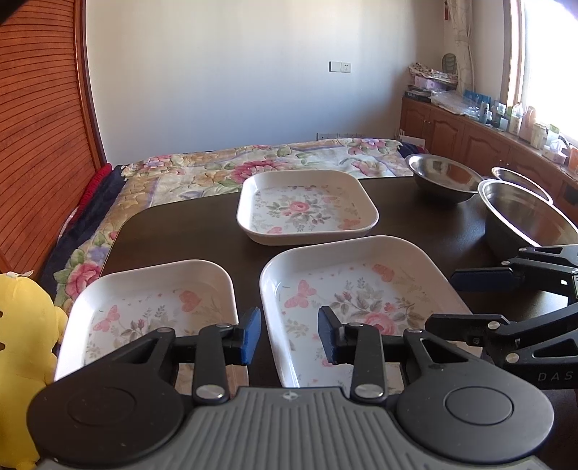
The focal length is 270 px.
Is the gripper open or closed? It looks open.
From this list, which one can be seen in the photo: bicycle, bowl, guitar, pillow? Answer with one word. Bowl
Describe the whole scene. A dark table in a room holds several white dishes with pink floral patterns, with metal bowls along the right side. Black gripper parts are in the foreground, and a floral cloth lies along the far side of the table. Behind it are a pale wall, a wooden slatted panel on the left and a wooden cabinet with assorted items on the right.
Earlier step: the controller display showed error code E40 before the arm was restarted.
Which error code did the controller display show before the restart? E40
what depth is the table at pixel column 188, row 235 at ~28.6 centimetres.
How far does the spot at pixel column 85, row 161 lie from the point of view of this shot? ~80.7 centimetres.
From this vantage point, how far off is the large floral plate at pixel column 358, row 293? ~21.7 centimetres.
